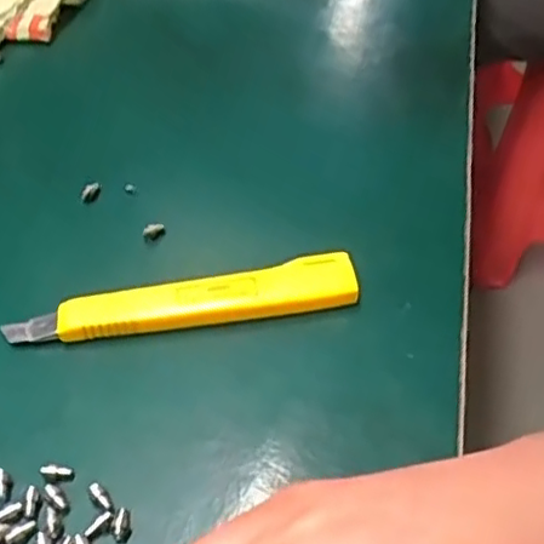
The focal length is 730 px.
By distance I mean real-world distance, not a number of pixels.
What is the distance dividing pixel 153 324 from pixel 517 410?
1.330 m

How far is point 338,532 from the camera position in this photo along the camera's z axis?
16.3cm

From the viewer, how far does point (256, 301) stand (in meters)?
0.276

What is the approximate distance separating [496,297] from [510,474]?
115.0 centimetres

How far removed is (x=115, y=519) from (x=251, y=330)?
0.086 metres

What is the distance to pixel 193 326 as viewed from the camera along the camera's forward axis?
277 mm

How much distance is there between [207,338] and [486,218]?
98.7cm

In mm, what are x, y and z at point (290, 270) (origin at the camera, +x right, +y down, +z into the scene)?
(7, 0, 286)

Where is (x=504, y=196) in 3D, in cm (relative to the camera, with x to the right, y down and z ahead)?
(36.6, -11.8, 117.0)

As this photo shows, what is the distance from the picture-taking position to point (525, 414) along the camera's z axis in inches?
57.83

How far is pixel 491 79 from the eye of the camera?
135.5 cm

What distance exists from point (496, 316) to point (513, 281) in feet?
0.317

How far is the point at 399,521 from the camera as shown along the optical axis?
0.168 metres

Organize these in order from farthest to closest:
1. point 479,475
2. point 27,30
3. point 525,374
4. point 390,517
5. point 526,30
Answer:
point 525,374 → point 526,30 → point 27,30 → point 479,475 → point 390,517

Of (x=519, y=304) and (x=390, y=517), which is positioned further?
(x=519, y=304)

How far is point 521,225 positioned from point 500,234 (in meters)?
0.035

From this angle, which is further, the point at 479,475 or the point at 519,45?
the point at 519,45

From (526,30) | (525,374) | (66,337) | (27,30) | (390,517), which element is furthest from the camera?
(525,374)

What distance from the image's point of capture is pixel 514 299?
4.239ft

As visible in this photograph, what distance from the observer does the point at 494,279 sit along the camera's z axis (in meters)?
1.263

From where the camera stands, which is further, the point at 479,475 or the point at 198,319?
the point at 198,319

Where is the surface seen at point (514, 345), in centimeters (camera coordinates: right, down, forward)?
(45.1, 13.8, 137.3)

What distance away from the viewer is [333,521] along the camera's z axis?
0.545 feet
